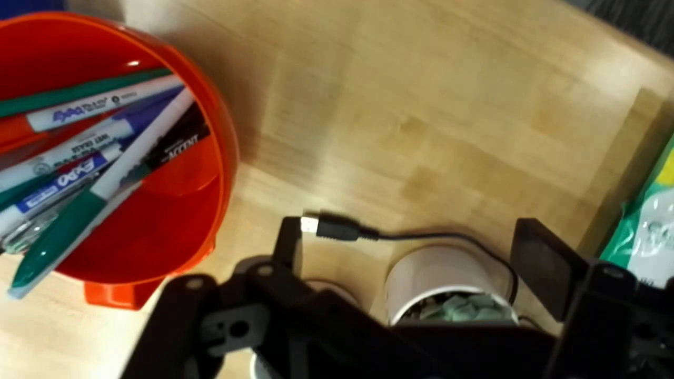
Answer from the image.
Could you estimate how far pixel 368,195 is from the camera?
272mm.
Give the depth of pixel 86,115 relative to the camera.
208mm.
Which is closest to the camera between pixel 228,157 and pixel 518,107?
Pixel 228,157.
